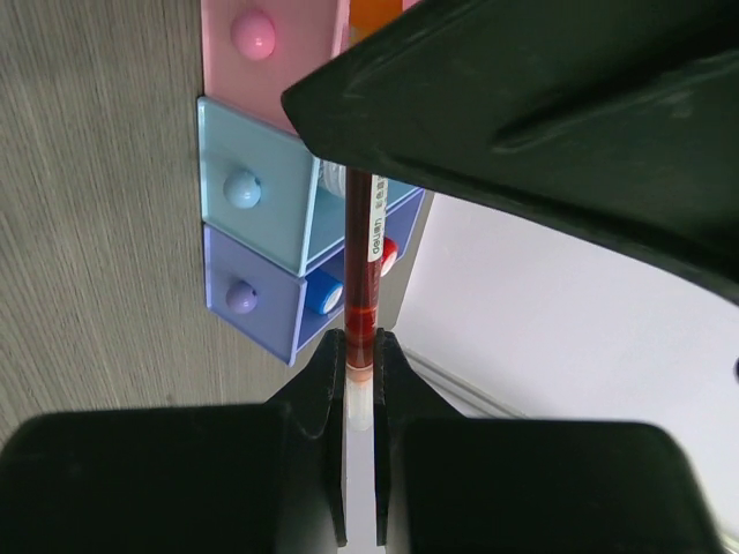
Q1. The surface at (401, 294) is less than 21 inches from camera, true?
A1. No

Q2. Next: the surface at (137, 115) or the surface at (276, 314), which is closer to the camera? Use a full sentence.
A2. Of the two, the surface at (137, 115) and the surface at (276, 314), the one nearest the camera is the surface at (137, 115).

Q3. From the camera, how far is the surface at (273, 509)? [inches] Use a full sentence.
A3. The estimated depth of the surface at (273, 509) from the camera is 1.3 inches.

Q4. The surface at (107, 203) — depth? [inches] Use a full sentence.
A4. The camera is separated from the surface at (107, 203) by 8.3 inches.

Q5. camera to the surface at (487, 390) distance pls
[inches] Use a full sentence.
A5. In camera coordinates, the surface at (487, 390) has a depth of 31.7 inches.

